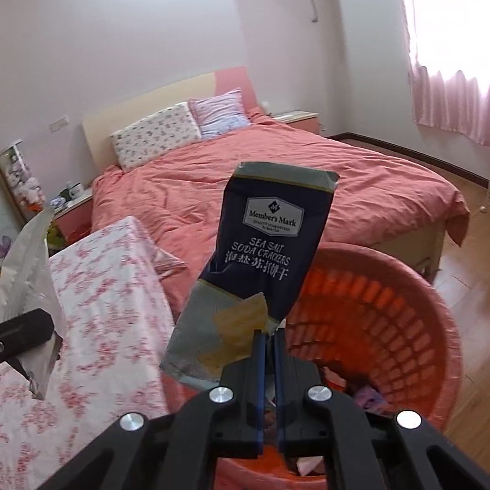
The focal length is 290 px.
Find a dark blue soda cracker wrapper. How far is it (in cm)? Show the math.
Location: (275, 206)
Opposite edges: (209, 260), (299, 292)
Size in the image = sqrt((299 - 209)^2 + (292 - 260)^2) = 96 px
Real size: about 4.6 cm
Distance = focal length * real size / size in the image = 290 * 4.6 / 96 = 13.9 cm
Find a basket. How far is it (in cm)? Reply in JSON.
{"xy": [365, 318], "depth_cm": 36.9}
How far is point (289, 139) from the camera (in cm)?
165.6
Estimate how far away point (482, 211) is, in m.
1.538
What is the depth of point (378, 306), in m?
0.342
